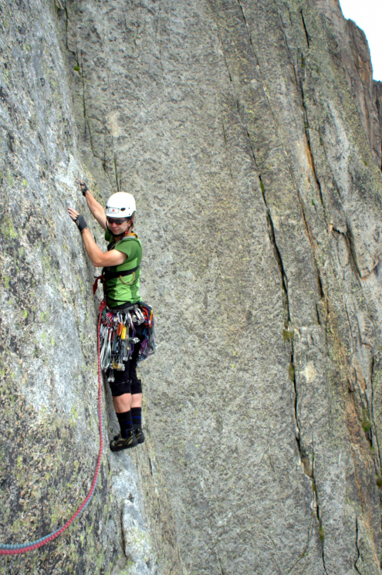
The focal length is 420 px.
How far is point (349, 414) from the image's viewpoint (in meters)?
6.65

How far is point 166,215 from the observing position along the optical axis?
18.9 feet

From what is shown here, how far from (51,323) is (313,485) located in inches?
189

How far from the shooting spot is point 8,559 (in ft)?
8.58

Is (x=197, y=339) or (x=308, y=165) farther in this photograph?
(x=308, y=165)

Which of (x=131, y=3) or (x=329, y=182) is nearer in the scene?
(x=131, y=3)

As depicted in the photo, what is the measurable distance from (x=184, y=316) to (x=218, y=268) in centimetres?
84

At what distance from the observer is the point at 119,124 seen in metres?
5.71

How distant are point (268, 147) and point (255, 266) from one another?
6.06 ft

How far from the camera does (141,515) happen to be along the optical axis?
428 cm

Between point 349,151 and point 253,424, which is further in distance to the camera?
point 349,151

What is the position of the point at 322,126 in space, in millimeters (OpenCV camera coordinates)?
(2186, -2660, 7005)

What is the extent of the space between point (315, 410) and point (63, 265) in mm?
4359

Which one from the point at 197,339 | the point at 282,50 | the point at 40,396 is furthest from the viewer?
the point at 282,50

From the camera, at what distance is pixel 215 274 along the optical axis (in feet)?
19.4

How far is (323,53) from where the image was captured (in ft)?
24.1

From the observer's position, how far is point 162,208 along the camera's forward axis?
5.74 metres

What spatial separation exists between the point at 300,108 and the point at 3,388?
622 cm

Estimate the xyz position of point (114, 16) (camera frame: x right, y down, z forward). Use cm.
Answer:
(-105, -373, 582)

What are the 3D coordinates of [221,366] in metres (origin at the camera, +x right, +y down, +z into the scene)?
(0.41, 1.08, 5.80)

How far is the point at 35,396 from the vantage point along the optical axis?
3039mm

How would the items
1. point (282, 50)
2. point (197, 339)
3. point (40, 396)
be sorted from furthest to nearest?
point (282, 50), point (197, 339), point (40, 396)

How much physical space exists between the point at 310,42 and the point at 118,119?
380 centimetres
